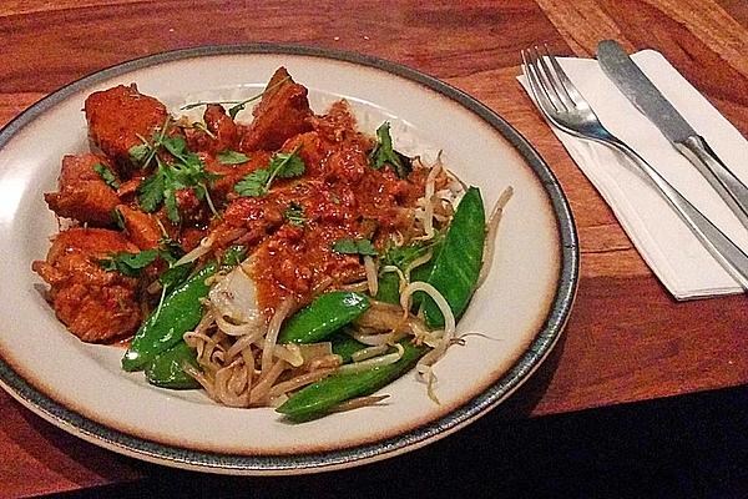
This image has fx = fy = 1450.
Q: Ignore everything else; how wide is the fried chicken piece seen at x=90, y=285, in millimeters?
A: Just about 53 millimeters.
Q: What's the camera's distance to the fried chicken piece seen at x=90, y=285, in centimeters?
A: Depth: 66.0 centimeters.
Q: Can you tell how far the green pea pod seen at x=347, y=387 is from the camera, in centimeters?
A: Approximately 62.3 centimeters.
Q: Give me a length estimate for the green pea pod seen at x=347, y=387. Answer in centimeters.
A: My estimate is 6.8 centimeters.
